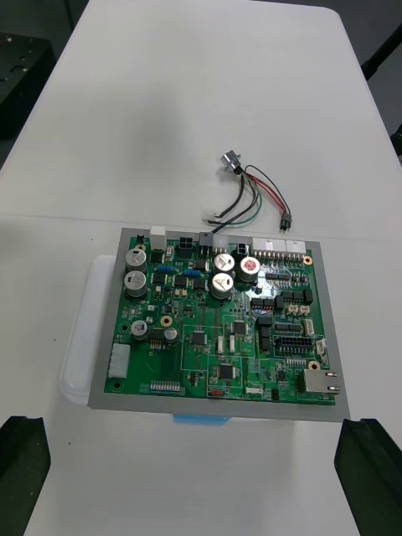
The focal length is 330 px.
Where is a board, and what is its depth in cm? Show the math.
Pixel: (246, 343)
Endpoints: (117, 314), (323, 328)
Apparent span = √((323 - 117)² + (328 - 314)²) = 206 px
Physical span ≈ 17.0 cm
Distance = focal length · physical span / apparent span = 330 · 17.0 / 206 = 27.2 cm
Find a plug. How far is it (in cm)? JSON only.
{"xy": [286, 220], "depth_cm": 51.5}
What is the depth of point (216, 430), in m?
0.361
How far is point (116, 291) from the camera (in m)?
0.278
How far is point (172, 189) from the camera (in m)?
0.542
